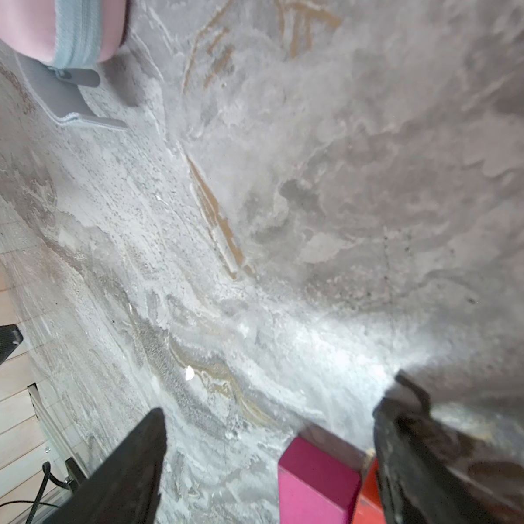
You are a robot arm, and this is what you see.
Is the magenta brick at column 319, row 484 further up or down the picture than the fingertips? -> Down.
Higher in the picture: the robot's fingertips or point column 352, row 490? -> The robot's fingertips.
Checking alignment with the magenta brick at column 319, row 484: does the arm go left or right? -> Right.
